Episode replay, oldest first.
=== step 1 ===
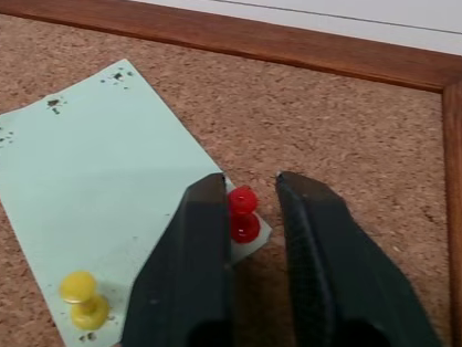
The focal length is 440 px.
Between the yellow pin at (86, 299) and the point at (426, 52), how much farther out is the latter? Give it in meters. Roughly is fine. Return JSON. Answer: {"answer_m": 0.06}
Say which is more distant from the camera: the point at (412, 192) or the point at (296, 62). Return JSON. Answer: {"answer": "point at (296, 62)"}
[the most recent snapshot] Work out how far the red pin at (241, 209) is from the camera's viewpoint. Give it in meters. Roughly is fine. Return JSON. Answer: {"answer_m": 0.09}
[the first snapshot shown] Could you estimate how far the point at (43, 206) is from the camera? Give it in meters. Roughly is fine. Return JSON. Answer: {"answer_m": 0.11}
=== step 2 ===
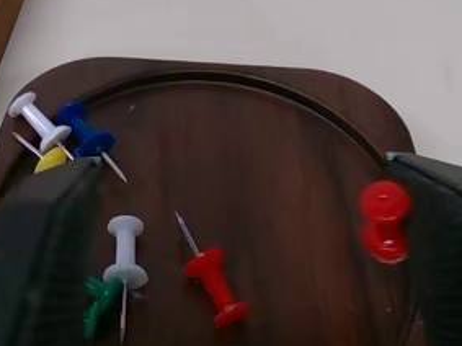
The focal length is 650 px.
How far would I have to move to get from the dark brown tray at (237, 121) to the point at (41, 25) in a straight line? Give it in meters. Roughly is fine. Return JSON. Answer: {"answer_m": 0.06}
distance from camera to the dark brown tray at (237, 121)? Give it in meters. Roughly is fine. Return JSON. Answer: {"answer_m": 0.15}
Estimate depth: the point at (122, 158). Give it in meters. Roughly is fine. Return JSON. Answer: {"answer_m": 0.14}
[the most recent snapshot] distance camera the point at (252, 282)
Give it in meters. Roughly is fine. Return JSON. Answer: {"answer_m": 0.13}
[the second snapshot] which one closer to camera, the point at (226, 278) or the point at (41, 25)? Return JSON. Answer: {"answer": "point at (226, 278)"}
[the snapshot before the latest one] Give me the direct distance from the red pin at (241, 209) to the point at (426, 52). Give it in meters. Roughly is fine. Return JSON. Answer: {"answer_m": 0.09}
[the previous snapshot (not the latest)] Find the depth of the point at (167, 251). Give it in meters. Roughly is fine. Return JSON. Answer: {"answer_m": 0.07}
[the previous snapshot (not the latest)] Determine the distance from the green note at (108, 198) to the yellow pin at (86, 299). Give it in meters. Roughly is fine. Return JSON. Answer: {"answer_m": 0.03}
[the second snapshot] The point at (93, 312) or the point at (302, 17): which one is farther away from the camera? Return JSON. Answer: {"answer": "point at (302, 17)"}
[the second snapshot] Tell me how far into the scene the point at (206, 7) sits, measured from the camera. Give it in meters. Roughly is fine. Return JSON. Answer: {"answer_m": 0.19}
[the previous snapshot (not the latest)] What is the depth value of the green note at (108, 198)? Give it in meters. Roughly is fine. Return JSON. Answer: {"answer_m": 0.11}
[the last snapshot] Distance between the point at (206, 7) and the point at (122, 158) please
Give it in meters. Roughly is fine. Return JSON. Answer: {"answer_m": 0.07}
